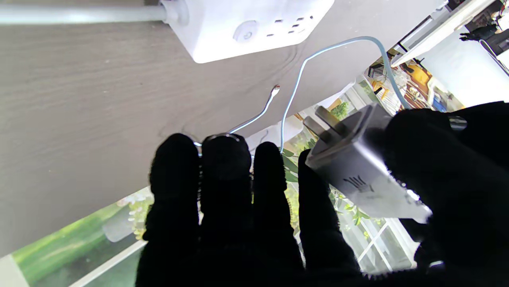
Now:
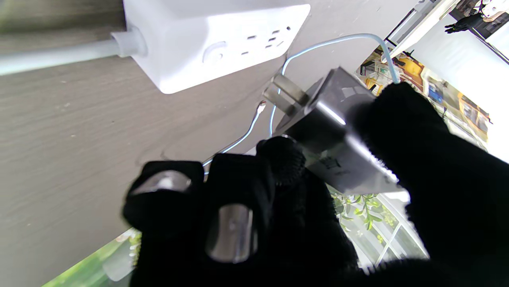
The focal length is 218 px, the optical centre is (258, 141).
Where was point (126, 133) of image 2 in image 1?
[149, 98]
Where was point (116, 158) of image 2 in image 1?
[135, 120]
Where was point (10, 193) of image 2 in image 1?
[43, 137]
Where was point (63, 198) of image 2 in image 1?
[84, 151]
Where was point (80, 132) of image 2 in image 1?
[112, 89]
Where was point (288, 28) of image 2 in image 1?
[311, 17]
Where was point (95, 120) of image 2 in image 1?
[126, 80]
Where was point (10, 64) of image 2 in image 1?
[82, 14]
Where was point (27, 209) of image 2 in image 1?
[52, 155]
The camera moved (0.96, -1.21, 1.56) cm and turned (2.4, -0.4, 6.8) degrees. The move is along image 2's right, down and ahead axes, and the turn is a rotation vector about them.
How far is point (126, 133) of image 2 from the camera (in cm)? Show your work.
Same point in image 1: (149, 98)
Lens distortion: small
Without the rotation = (149, 98) rotated by (-2.4, 0.4, -6.8) degrees = (148, 120)
Disparity in x = 148 − 126 = 22 px
Pixels from centre = 148 − 258 = -110 px
Depth = (focal length × move right − pixels from centre × move ahead) ÷ disparity = (218 × 0.96 − (-110) × 1.56) ÷ 22 = (209.28 − (-171.6)) ÷ 22 = 380.88 ÷ 22 = 17.3 cm
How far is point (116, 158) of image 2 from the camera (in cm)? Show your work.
Same point in image 1: (135, 120)
Lens distortion: small
Without the rotation = (135, 120) rotated by (-2.4, 0.4, -6.8) degrees = (136, 144)
Disparity in x = 136 − 116 = 20 px
Pixels from centre = 136 − 258 = -122 px
Depth = (focal length × move right − pixels from centre × move ahead) ÷ disparity = (218 × 0.96 − (-122) × 1.56) ÷ 20 = (209.28 − (-190.32)) ÷ 20 = 399.6 ÷ 20 = 20.0 cm
